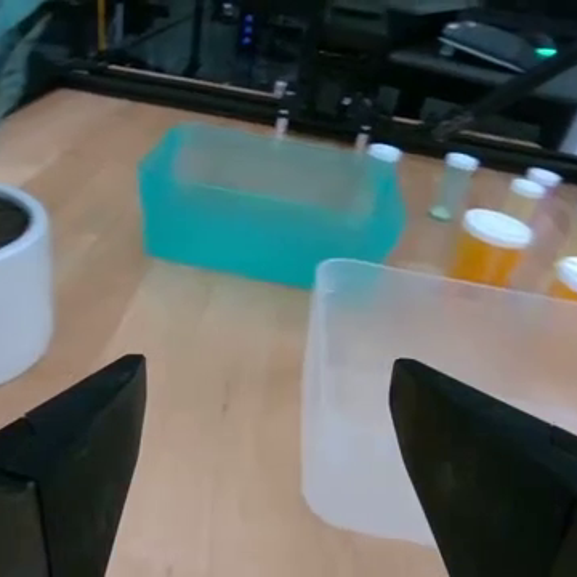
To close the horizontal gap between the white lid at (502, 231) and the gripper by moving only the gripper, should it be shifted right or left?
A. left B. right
B
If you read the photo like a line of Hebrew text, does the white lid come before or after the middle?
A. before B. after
A
